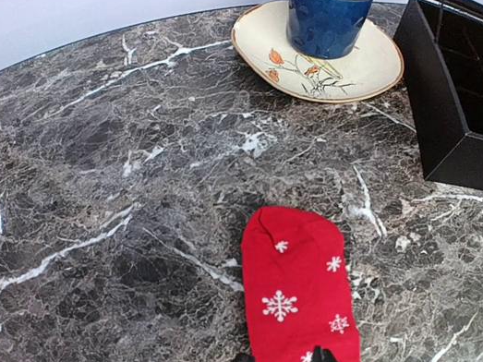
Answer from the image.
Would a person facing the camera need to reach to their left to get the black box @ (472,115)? yes
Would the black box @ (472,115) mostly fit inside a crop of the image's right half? yes
